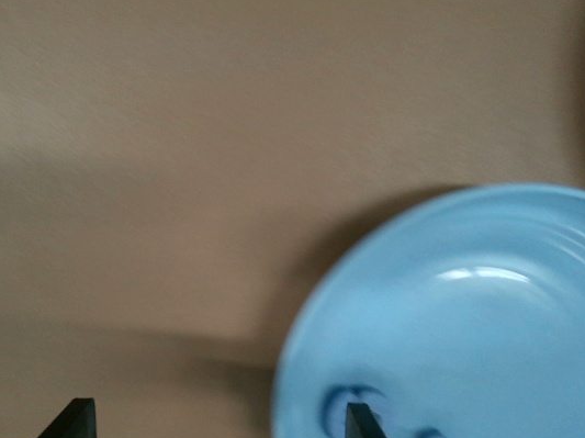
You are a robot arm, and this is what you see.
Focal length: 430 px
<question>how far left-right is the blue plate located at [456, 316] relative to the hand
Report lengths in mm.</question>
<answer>109 right</answer>
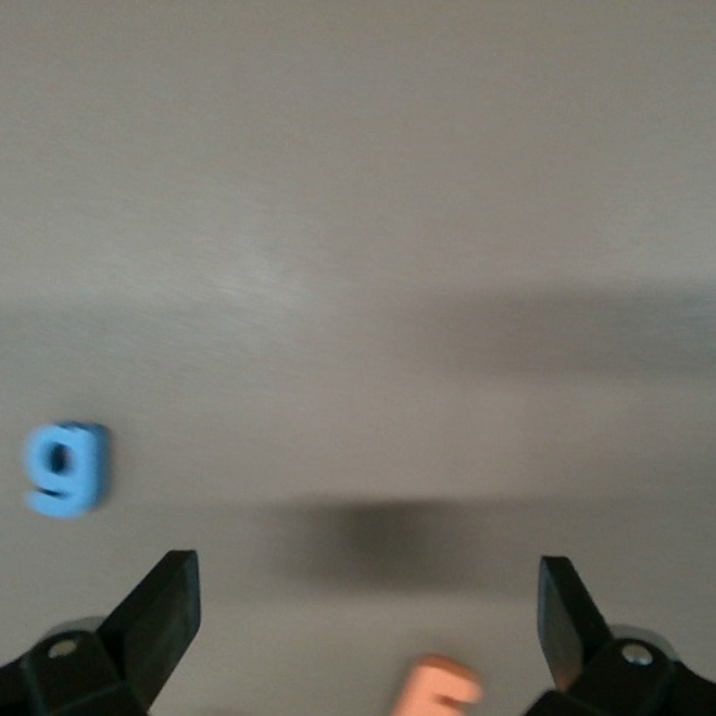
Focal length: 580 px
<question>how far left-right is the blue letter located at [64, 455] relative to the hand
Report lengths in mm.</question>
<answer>114 left</answer>
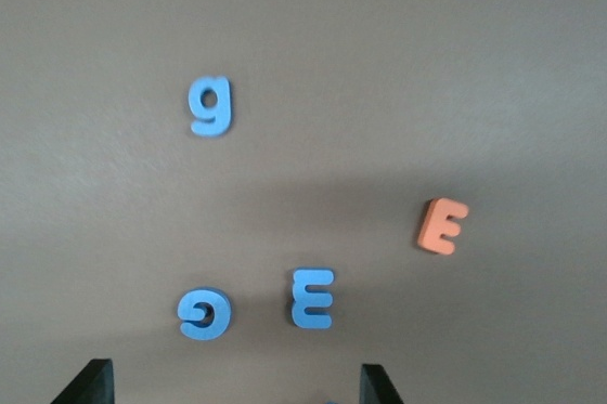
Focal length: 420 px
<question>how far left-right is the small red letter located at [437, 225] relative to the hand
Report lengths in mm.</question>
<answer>114 right</answer>
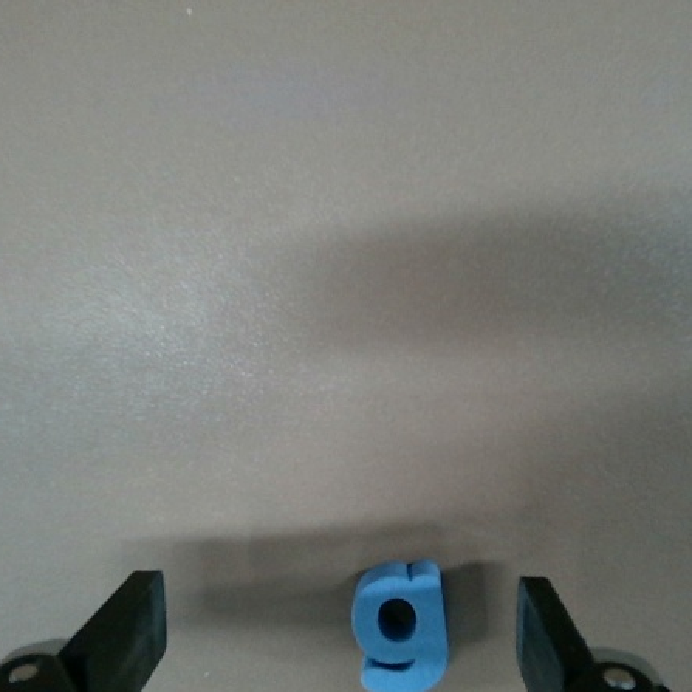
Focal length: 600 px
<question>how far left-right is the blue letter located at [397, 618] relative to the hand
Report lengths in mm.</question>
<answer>15 right</answer>
